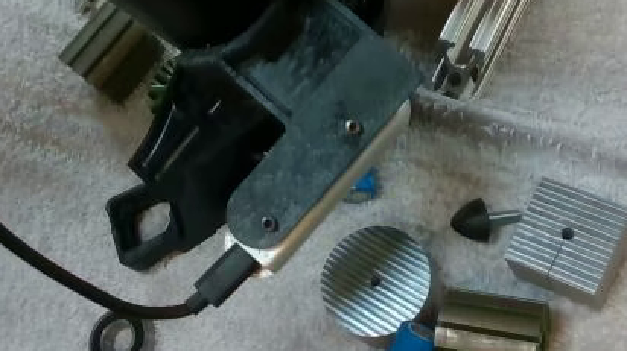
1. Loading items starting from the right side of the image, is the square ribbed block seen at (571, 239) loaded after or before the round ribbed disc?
before
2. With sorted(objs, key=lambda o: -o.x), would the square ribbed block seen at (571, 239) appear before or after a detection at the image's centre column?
before
